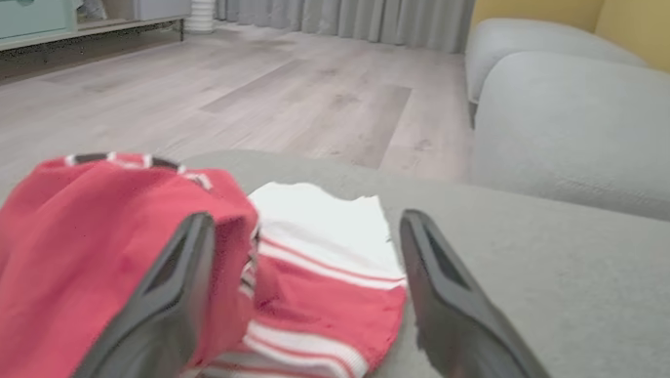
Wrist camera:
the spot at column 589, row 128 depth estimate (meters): 0.78
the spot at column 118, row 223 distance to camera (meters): 0.19
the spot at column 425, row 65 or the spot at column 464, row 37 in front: spot at column 425, row 65
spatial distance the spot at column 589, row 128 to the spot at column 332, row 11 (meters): 3.18
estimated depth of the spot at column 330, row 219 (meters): 0.35
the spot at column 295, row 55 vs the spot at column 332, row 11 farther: spot at column 332, row 11
